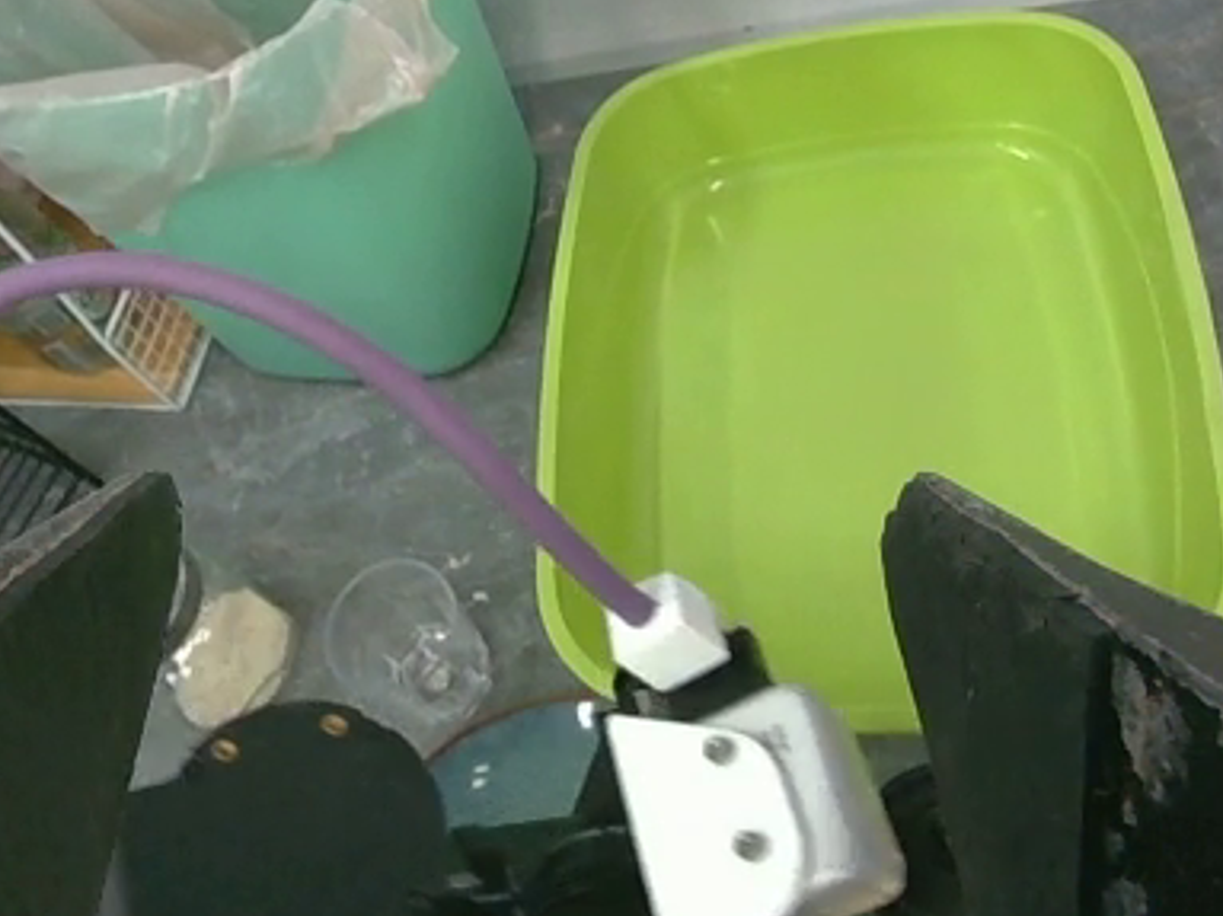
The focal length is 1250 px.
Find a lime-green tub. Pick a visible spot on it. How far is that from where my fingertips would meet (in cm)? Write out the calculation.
Where the fingertips would meet: pixel (524, 506), depth ≈ 14.9 cm
Lime-green tub: pixel (863, 256), depth ≈ 66.0 cm
Ahead = object depth − fingertip depth = 66.0 − 14.9 = 51.1 cm
Right of the fingertips ≈ 17.1 cm
Down from the fingertips ≈ -6.9 cm
Distance = √(ahead² + right² + down²) = √(51.1² + 17.1² + (-6.9)²) = 54.3 cm
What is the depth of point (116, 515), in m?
0.131
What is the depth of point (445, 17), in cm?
58.0
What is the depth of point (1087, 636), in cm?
9.6
